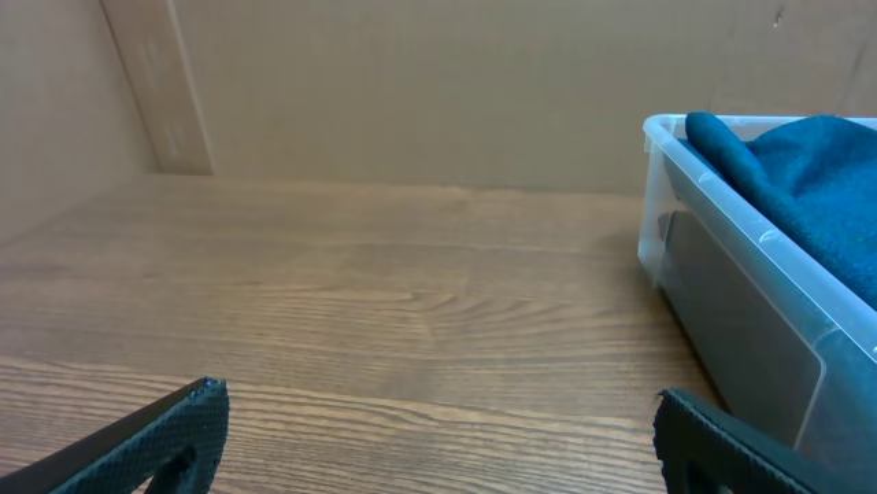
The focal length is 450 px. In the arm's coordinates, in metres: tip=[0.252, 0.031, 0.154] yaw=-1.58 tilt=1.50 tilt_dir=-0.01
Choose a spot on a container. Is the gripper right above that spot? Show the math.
Container: pixel (781, 327)
Where the gripper would land: below the image
Offset right in the image ≈ 0.171 m
Offset up in the image ≈ 0.105 m
Image right, in the arm's axes = (cos(yaw), sin(yaw)) = (cos(-1.58), sin(-1.58)) = (-0.009, -1.000)
Image up, in the arm's axes = (-sin(yaw), cos(yaw)) = (1.000, -0.009)
Move = offset right × image right + offset up × image up = 0.171 × (-0.009, -1.000) + 0.105 × (1.000, -0.009) = (0.103, -0.172) m
New position = tip + move = (0.252, 0.031) + (0.103, -0.172) = (0.355, -0.141) m
Distance to move = √(0.103² + (-0.172)²) = 0.200 m
Lined up (within 0.02 m)? 0.200 ≥ 0.02, so no
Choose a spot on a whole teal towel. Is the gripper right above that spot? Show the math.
Whole teal towel: pixel (802, 172)
Where the gripper would land: below the image
Offset right in the image ≈ 0.262 m
Offset up in the image ≈ 0.236 m
Image right, in the arm's axes = (cos(yaw), sin(yaw)) = (cos(-1.58), sin(-1.58)) = (-0.009, -1.000)
Image up, in the arm's axes = (-sin(yaw), cos(yaw)) = (1.000, -0.009)
Move = offset right × image right + offset up × image up = 0.262 × (-0.009, -1.000) + 0.236 × (1.000, -0.009) = (0.234, -0.264) m
New position = tip + move = (0.252, 0.031) + (0.234, -0.264) = (0.486, -0.233) m
Distance to move = √(0.234² + (-0.264)²) = 0.353 m
Lined up (within 0.02 m)? 0.353 ≥ 0.02, so no
